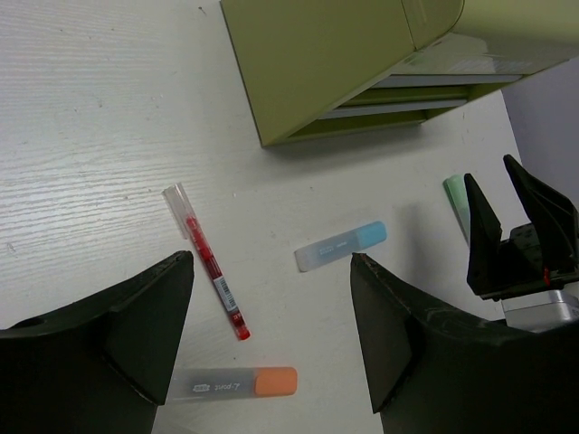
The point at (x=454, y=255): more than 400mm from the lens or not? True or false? True.
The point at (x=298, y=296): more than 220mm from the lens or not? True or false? True.
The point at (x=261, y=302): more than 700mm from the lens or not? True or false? False.
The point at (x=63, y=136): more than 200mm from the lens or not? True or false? True.
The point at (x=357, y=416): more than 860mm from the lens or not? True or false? False.
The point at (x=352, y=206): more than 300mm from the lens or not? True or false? True.
